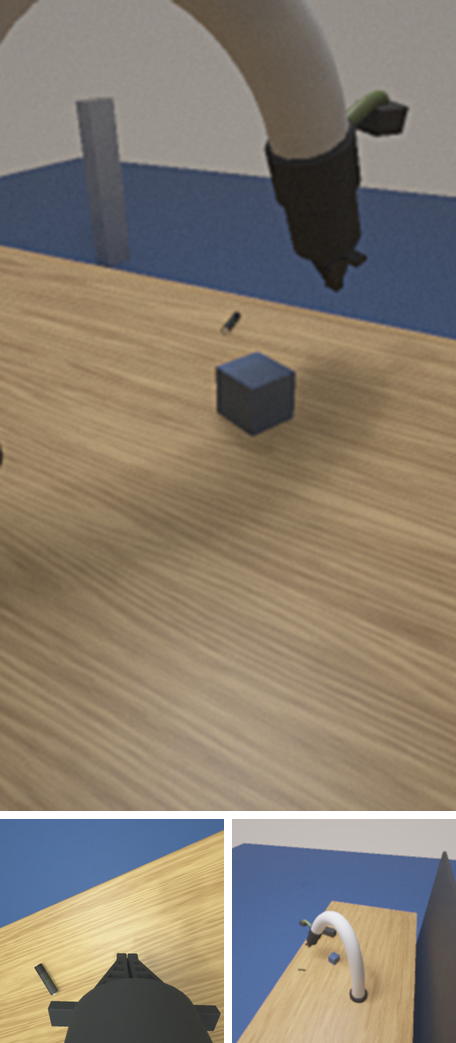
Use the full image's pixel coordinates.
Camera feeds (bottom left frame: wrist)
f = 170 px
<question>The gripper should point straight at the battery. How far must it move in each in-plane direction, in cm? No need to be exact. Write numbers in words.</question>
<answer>Left ten centimetres, then down seven centimetres</answer>
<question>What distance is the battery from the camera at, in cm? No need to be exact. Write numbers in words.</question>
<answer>Twenty-two centimetres</answer>
